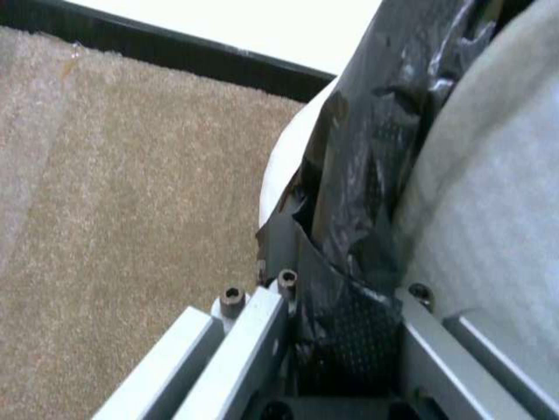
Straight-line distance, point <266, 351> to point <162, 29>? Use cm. 41.9
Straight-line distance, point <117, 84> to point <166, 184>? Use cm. 13.8
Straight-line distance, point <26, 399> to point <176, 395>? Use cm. 33.4
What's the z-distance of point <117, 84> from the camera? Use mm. 408
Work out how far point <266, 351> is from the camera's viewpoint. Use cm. 7.9
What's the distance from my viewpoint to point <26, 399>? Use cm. 28.4
